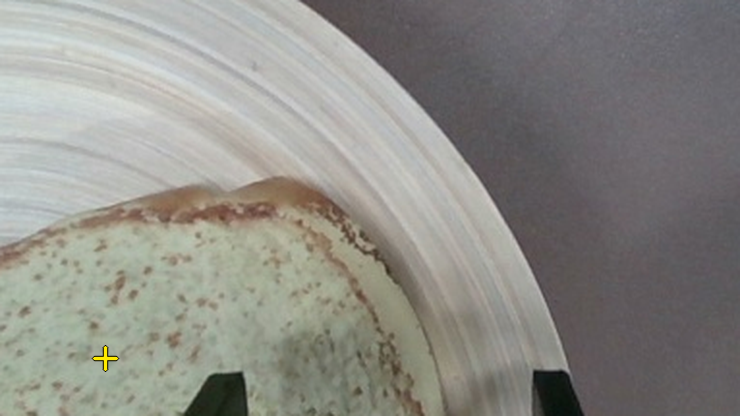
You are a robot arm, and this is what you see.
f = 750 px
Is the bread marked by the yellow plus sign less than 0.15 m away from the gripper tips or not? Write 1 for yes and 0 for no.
1
